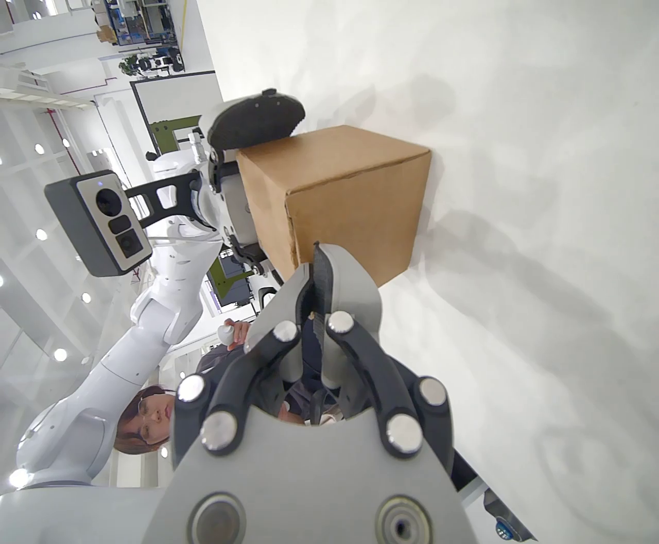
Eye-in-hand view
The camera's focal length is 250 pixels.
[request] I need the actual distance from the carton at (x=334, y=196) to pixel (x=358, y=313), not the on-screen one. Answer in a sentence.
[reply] Going straight from the carton at (x=334, y=196) to pixel (x=358, y=313) covers 5.1 centimeters.
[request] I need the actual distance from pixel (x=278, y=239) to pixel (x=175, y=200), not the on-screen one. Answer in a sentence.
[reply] Going straight from pixel (x=278, y=239) to pixel (x=175, y=200) covers 15.5 centimeters.
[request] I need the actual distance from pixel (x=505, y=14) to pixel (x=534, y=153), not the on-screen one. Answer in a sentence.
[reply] Going straight from pixel (x=505, y=14) to pixel (x=534, y=153) covers 4.8 centimeters.
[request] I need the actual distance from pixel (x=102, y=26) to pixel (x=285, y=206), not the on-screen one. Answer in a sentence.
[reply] Going straight from pixel (x=102, y=26) to pixel (x=285, y=206) covers 642.1 centimeters.
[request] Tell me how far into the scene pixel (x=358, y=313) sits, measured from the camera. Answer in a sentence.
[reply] From the lens, pixel (x=358, y=313) is about 9.1 centimeters away.
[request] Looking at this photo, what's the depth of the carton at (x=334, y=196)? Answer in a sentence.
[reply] The camera depth at the carton at (x=334, y=196) is 10.8 centimeters.
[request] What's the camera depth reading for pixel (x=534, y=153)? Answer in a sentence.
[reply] From the look of it, pixel (x=534, y=153) is 8.1 centimeters from the camera.
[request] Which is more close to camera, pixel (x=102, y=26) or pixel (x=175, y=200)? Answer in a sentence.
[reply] Of pixel (x=102, y=26) and pixel (x=175, y=200), nearest the camera position is pixel (x=175, y=200).
